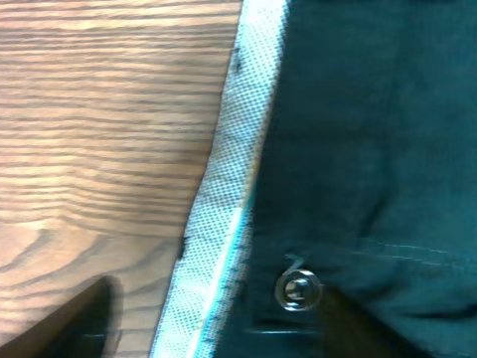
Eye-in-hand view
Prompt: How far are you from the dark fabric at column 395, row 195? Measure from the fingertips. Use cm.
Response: 8 centimeters

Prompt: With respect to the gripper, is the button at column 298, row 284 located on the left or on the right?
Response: right

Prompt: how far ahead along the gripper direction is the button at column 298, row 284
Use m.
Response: 0.03 meters

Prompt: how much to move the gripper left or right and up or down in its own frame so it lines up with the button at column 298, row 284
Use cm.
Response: right by 3 centimeters; down by 3 centimeters

